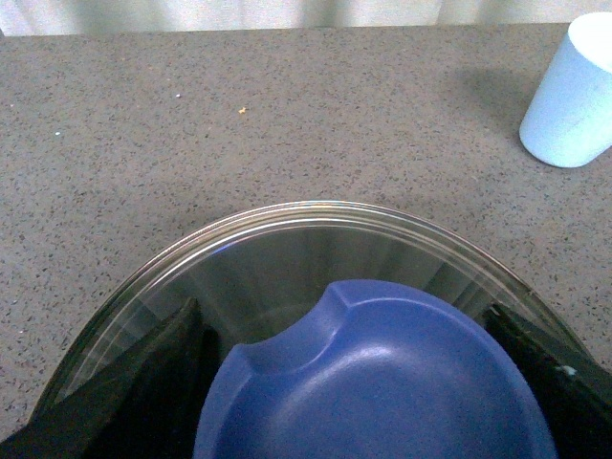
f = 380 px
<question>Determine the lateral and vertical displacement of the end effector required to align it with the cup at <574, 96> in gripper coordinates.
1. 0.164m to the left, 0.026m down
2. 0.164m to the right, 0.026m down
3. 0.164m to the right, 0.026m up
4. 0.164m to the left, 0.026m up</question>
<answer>3.</answer>
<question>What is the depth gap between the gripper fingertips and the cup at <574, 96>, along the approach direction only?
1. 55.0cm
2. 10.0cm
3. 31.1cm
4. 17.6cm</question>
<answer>4.</answer>
